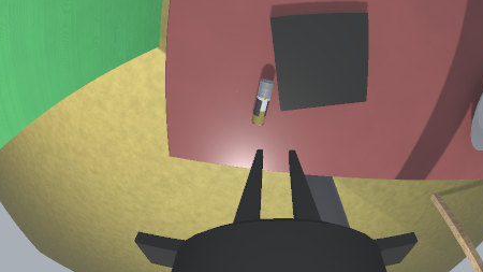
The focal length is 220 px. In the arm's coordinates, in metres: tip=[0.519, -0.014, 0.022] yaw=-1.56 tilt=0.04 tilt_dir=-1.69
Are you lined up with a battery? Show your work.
Battery: at (262, 101)
Where the gripper would land: (270, 95)
Offset right in the image ≈ -0.009 m
Offset up in the image ≈ -0.002 m
Image right, in the arm's axes = (cos(yaw), sin(yaw)) = (cos(-1.56), sin(-1.56)) = (0.011, -1.000)
Image up, in the arm's axes = (-sin(yaw), cos(yaw)) = (1.000, 0.011)
Move = offset right × image right + offset up × image up = -0.009 × (0.011, -1.000) + (-0.002) × (1.000, 0.011) = (-0.002, 0.009) m
Goal = tip + move = (0.519, -0.014) + (-0.002, 0.009) = (0.517, -0.005) m
Length of the move = √((-0.002)² + 0.009²) = 0.009 m
Lined up (within 0.02 m)? 0.009 < 0.02, so yes
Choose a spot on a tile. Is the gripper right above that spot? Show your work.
Tile: at (321, 59)
Where the gripper would land: (270, 95)
Offset right in the image ≈ 0.050 m
Offset up in the image ≈ 0.043 m
Image right, in the arm's axes = (cos(yaw), sin(yaw)) = (cos(-1.56), sin(-1.56)) = (0.011, -1.000)
Image up, in the arm's axes = (-sin(yaw), cos(yaw)) = (1.000, 0.011)
Move = offset right × image right + offset up × image up = 0.050 × (0.011, -1.000) + 0.043 × (1.000, 0.011) = (0.044, -0.050) m
Goal = tip + move = (0.519, -0.014) + (0.044, -0.050) = (0.563, -0.064) m
Length of the move = √(0.044² + (-0.050)²) = 0.067 m
Lined up (within 0.02 m)? 0.067 ≥ 0.02, so no
